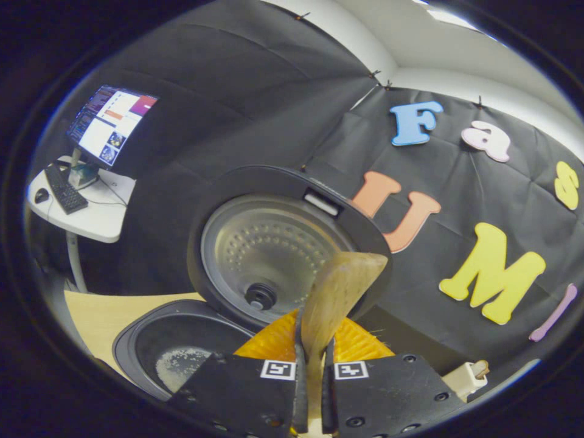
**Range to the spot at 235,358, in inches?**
around 2.4 in

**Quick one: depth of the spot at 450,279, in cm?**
around 45.9 cm

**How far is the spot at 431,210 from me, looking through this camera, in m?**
around 0.590 m

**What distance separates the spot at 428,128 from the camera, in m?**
around 0.694 m

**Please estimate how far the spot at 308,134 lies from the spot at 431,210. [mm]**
around 667 mm

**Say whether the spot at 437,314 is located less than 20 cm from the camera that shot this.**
no

